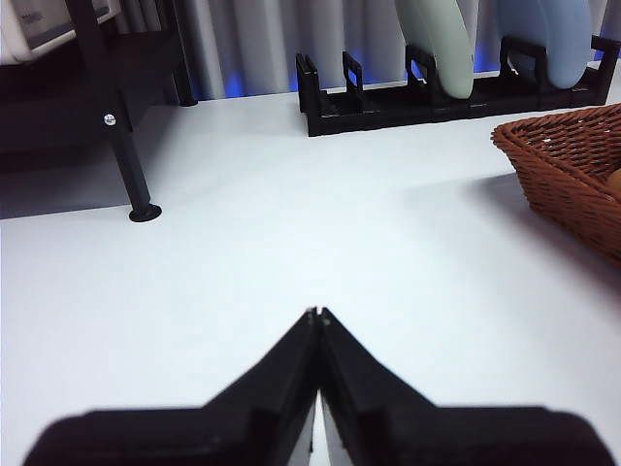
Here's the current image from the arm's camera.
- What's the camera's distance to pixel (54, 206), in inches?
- 17.2 in
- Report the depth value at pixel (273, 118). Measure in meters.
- 0.631 m
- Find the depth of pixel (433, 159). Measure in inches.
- 19.0 in
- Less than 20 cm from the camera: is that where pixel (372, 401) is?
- Yes
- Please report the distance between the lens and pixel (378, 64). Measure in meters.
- 0.772 m
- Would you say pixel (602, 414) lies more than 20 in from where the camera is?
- No
